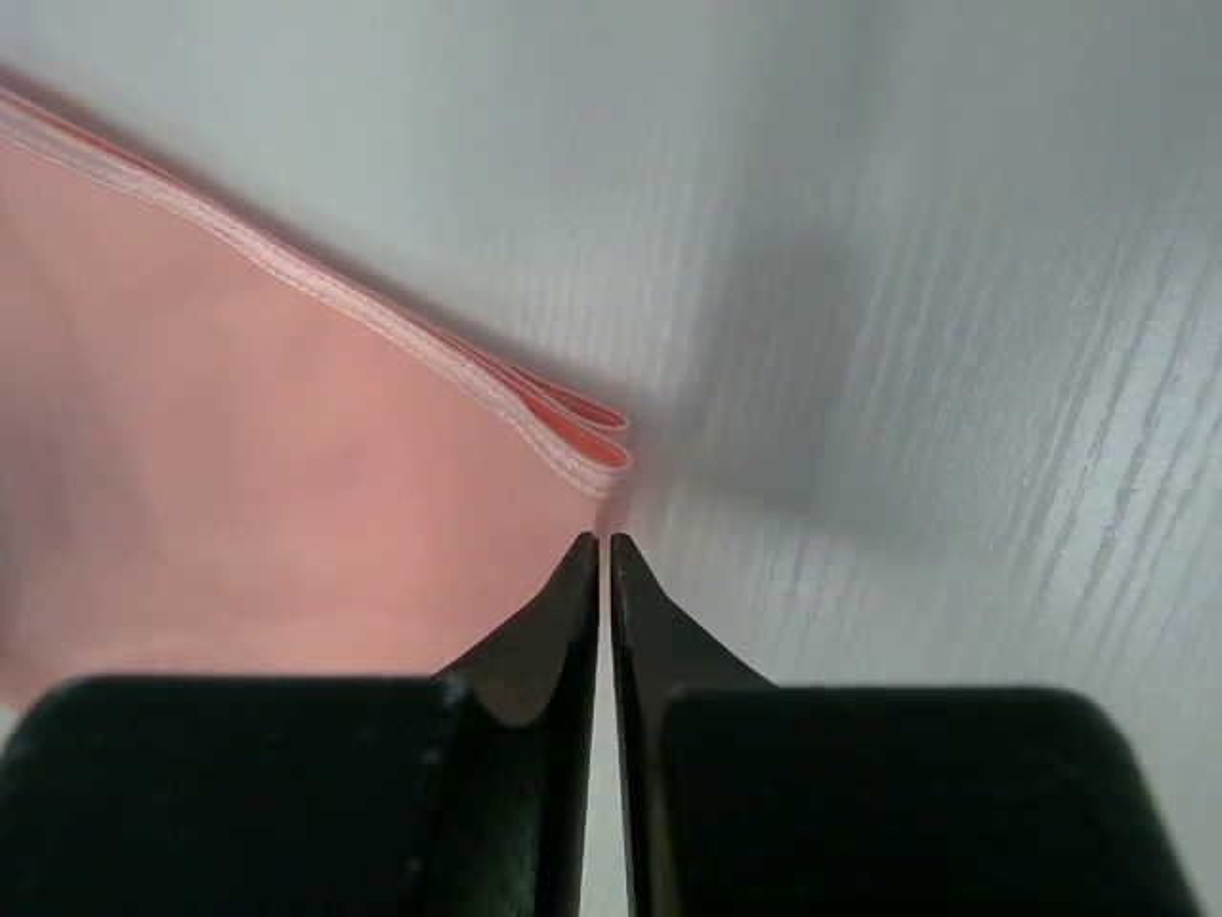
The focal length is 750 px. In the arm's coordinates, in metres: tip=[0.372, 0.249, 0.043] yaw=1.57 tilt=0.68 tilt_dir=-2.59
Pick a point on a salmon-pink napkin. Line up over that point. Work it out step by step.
Salmon-pink napkin: pixel (264, 472)
Where the gripper would land: (645, 503)
Offset right in the picture ≈ -0.115 m
Offset up in the picture ≈ -0.007 m (measured in the arm's xy plane; from this camera angle, the point appears above the landing spot)
Picture right, in the arm's axes = (cos(yaw), sin(yaw)) = (cos(1.57), sin(1.57)) = (0.001, 1.000)
Picture up, in the arm's axes = (-sin(yaw), cos(yaw)) = (-1.000, 0.001)
Move = offset right × picture right + offset up × picture up = -0.115 × (0.001, 1.000) + (-0.007) × (-1.000, 0.001) = (0.007, -0.115) m
Goal = tip + move = (0.372, 0.249) + (0.007, -0.115) = (0.379, 0.134) m
Length of the move = √(0.007² + (-0.115)²) = 0.115 m
Already lined up (within 0.02 m)? 0.115 ≥ 0.02, so no
